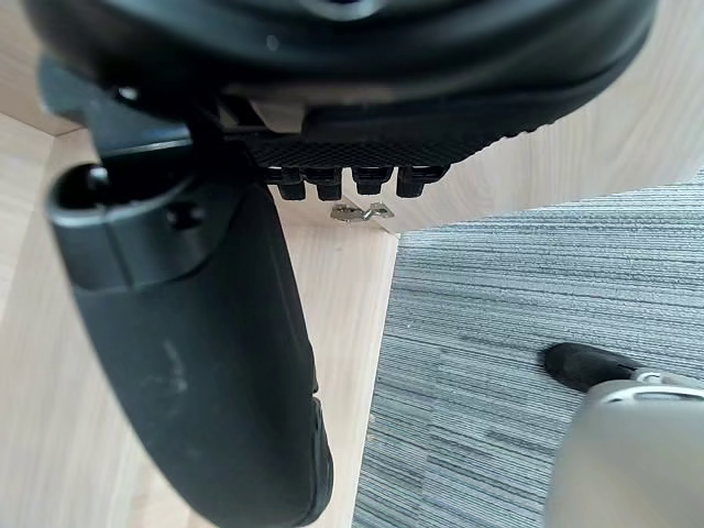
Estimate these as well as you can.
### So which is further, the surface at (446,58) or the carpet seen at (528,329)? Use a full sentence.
In terms of distance to the camera, between the surface at (446,58) and the carpet seen at (528,329) the larger belongs to the carpet seen at (528,329).

